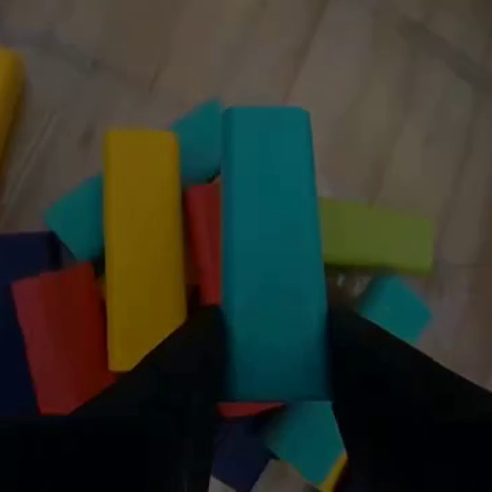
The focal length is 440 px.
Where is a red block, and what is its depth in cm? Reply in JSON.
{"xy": [59, 299], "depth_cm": 13.3}
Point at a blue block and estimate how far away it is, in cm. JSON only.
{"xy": [274, 306], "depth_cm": 9.7}
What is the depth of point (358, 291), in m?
0.168
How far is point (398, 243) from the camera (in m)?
0.173
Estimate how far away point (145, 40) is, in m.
0.179
